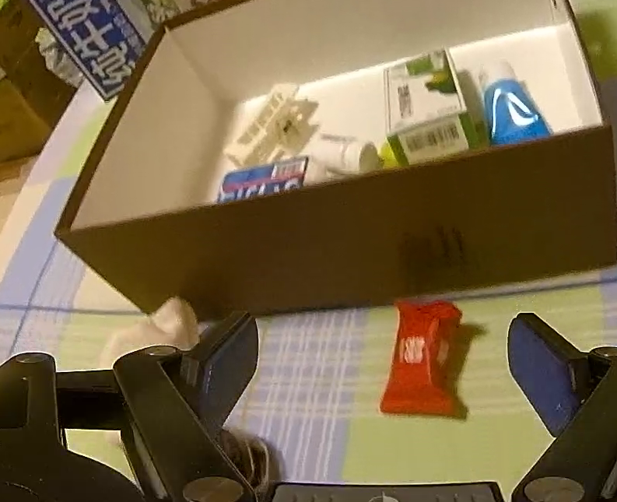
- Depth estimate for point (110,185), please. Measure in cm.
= 42.1
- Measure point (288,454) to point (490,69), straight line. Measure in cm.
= 31.0
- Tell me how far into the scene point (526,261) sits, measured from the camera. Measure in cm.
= 31.7
